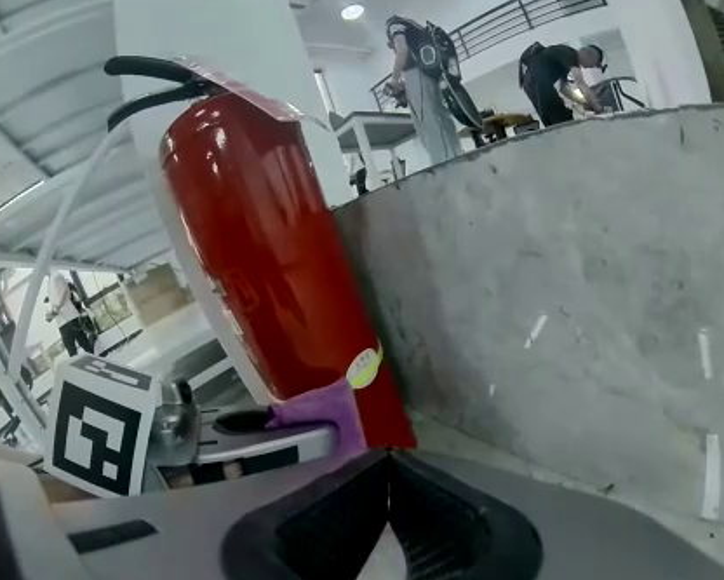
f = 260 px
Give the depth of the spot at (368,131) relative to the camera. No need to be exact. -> 203 cm
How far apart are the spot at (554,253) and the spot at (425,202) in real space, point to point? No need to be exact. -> 10 cm
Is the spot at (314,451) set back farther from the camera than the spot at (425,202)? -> no
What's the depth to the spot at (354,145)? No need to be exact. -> 226 cm
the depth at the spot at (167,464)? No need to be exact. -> 12 cm
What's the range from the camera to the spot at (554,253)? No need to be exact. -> 14 cm
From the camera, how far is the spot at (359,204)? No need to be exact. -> 27 cm
